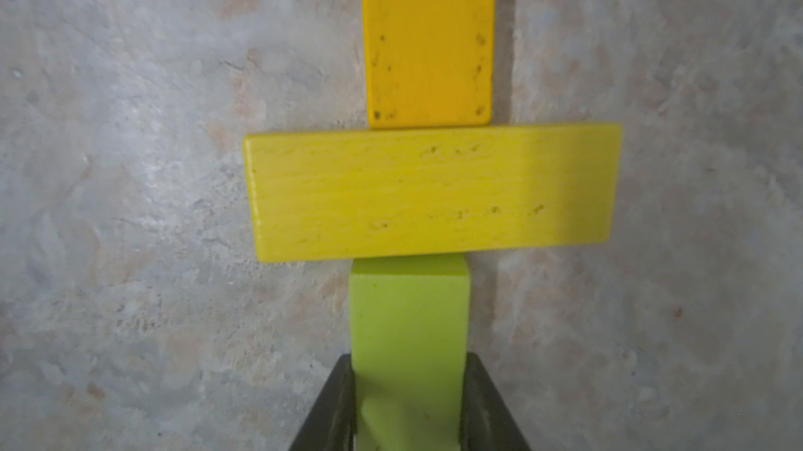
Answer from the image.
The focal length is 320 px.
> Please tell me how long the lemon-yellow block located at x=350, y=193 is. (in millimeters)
91
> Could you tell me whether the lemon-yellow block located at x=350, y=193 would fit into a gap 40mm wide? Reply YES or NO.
YES
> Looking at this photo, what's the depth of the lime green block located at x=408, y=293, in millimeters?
80
